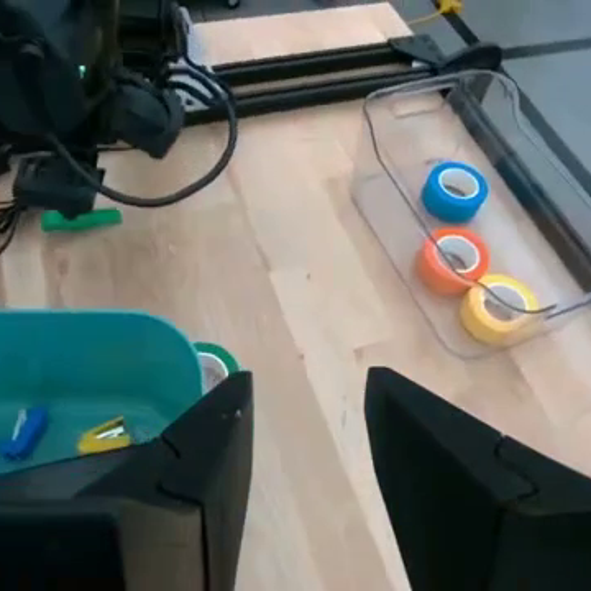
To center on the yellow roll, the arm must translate right.
